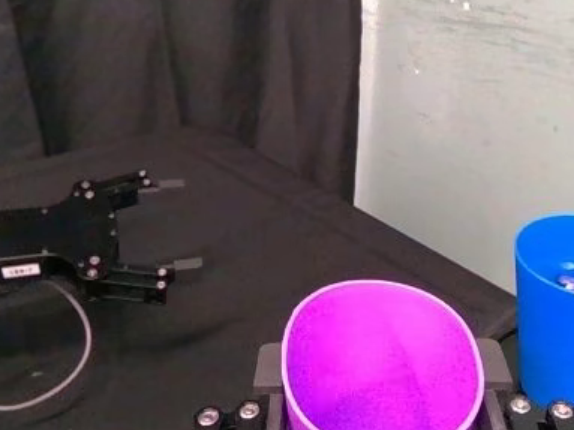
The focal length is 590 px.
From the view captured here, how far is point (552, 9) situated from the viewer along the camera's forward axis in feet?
2.287

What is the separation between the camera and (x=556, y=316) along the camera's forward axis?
0.241 meters

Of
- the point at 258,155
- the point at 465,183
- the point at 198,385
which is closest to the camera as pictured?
the point at 198,385

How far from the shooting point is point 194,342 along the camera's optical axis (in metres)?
0.485

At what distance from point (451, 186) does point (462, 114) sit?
125 mm

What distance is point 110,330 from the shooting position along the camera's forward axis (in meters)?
0.502

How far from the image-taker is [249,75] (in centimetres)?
93.5

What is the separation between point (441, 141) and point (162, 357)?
610mm

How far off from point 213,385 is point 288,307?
0.104 m

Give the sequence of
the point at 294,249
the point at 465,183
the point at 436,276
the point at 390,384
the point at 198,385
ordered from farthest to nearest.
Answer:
the point at 465,183 > the point at 294,249 > the point at 436,276 > the point at 198,385 > the point at 390,384

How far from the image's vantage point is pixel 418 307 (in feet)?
0.530

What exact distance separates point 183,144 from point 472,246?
48.2 centimetres

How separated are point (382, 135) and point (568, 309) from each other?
82.2cm

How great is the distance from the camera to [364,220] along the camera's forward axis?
646 mm

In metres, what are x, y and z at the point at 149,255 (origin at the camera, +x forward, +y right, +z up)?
(0.600, -0.135, -0.039)

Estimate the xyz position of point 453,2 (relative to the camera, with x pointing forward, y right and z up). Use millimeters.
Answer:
(815, 240, 307)

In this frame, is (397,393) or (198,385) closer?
(397,393)

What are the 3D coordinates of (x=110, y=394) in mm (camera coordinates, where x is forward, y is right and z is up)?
(438, -124, -127)

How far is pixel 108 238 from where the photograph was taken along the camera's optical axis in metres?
0.406

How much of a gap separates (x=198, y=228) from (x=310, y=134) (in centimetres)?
41.2

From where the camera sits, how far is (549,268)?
0.925 ft

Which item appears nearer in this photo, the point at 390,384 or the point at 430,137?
the point at 390,384
